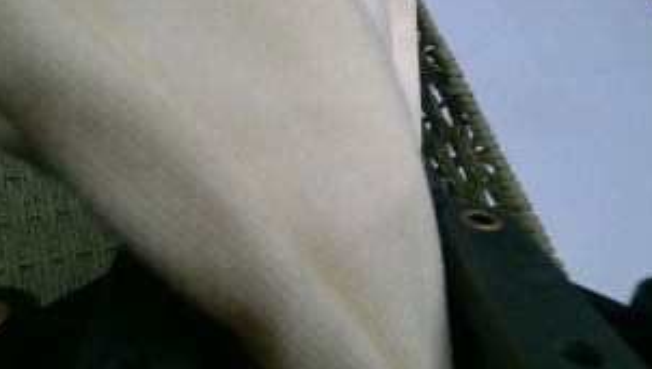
In camera coordinates, the spot at (385, 223) has a depth of 7.0cm.
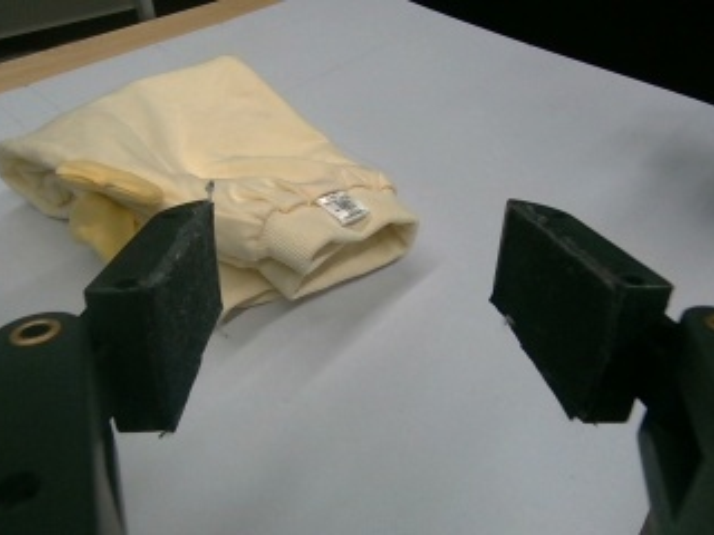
In camera coordinates, the spot at (188, 81) has a depth of 31.1cm.
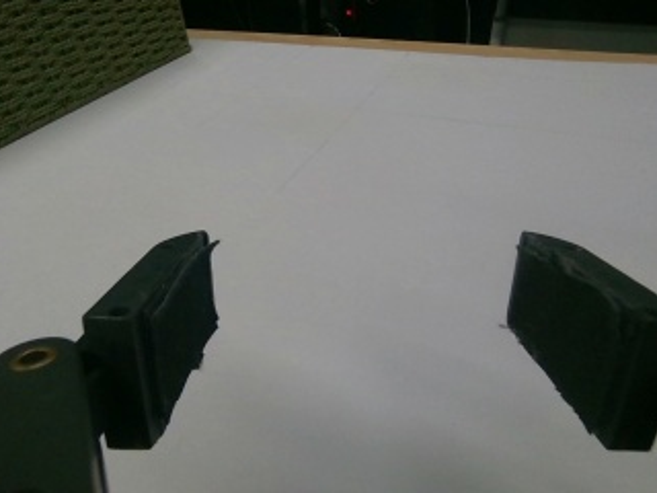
In camera coordinates, the spot at (487, 411) has a depth of 16.6cm.
